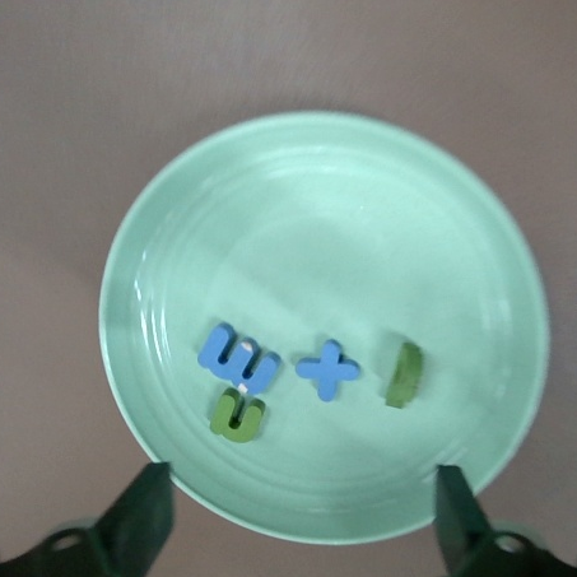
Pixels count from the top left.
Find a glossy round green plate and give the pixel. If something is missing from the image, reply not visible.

<432, 190>

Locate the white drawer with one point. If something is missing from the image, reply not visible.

not visible

